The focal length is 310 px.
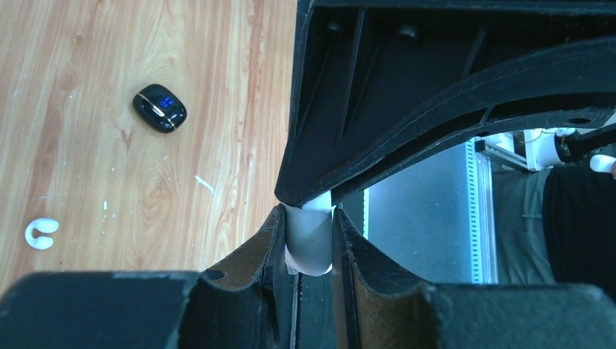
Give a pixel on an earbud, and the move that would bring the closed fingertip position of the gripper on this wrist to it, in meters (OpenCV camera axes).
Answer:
(311, 251), offset (0.000, 0.015, -0.011)

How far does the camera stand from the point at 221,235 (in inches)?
15.32

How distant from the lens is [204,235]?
37.7cm

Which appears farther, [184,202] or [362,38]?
[184,202]

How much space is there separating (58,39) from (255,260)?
0.374 meters

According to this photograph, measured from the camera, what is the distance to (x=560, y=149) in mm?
903

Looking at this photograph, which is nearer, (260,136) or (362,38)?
(362,38)

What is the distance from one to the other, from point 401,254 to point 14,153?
54.9 cm

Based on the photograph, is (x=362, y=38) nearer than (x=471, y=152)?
Yes

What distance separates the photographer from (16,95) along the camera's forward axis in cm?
29.2

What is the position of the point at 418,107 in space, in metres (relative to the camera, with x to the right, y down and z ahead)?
(0.033, -0.022, 0.097)

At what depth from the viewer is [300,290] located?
0.447m

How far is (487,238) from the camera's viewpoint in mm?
775

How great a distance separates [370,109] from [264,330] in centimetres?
8.0

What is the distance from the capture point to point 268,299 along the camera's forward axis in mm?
76

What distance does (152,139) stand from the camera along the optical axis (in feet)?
1.168

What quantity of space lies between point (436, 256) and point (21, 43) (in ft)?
2.287

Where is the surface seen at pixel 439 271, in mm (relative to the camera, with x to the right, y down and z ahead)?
(258, 192, 640)
